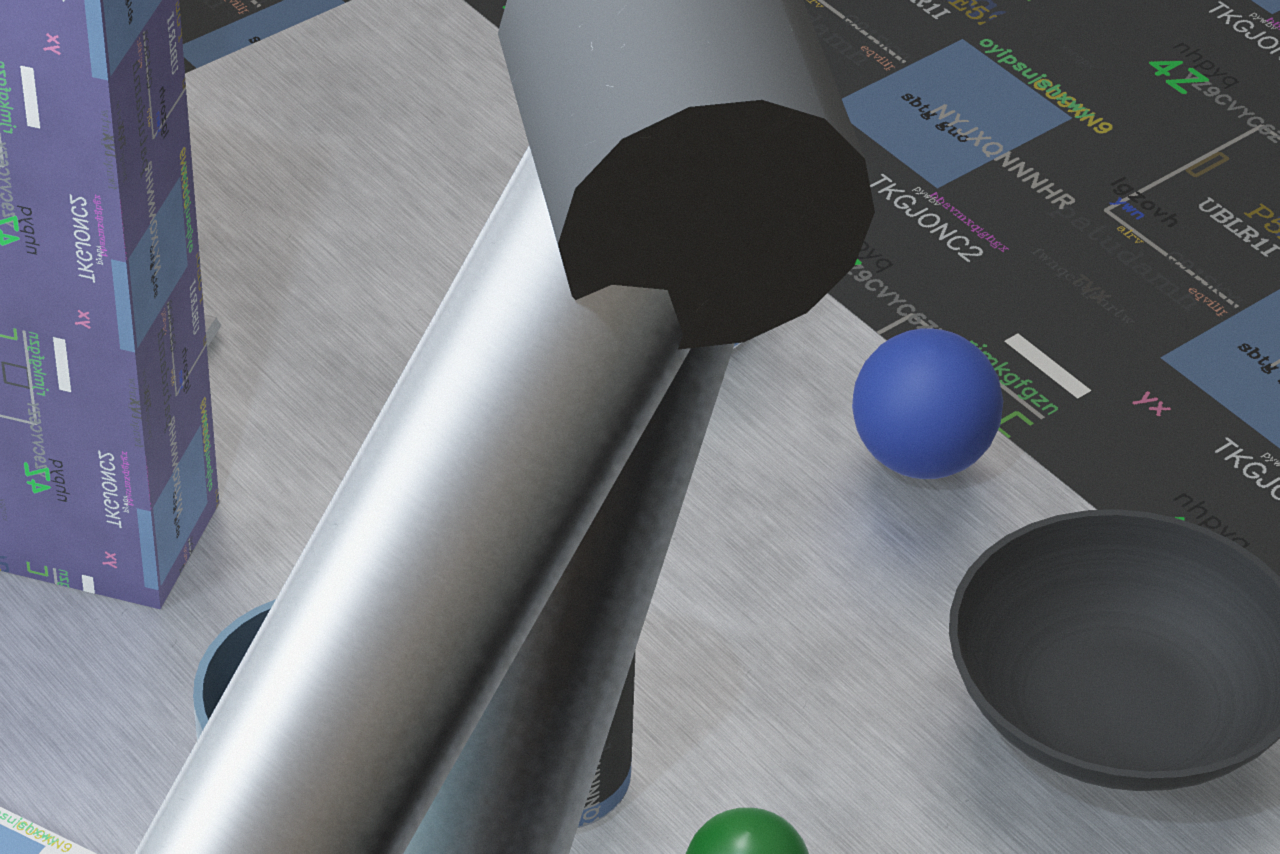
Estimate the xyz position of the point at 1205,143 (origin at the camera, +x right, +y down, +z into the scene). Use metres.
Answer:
(0.400, -0.201, 2.495)

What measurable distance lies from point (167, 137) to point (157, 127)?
0.012 m

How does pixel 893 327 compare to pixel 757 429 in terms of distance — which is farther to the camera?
pixel 893 327

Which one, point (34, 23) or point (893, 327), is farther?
point (893, 327)

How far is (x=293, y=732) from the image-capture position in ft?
2.273

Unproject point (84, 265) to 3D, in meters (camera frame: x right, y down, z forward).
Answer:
(-0.185, -0.054, 1.173)

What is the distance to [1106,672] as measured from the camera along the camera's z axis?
4.152 feet

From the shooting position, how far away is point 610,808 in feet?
3.971

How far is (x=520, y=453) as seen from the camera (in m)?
0.684

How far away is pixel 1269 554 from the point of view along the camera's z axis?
2.199 metres

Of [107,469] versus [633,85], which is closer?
[633,85]

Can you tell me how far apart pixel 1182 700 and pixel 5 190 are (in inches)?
17.69

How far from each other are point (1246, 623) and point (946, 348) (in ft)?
0.496

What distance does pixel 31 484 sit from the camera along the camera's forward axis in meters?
1.255

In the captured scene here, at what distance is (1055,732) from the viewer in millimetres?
1244

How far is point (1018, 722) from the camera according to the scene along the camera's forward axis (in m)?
1.241

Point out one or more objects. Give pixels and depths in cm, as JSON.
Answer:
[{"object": "bowl", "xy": [1123, 648], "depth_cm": 127.4}]

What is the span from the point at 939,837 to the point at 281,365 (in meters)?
0.337
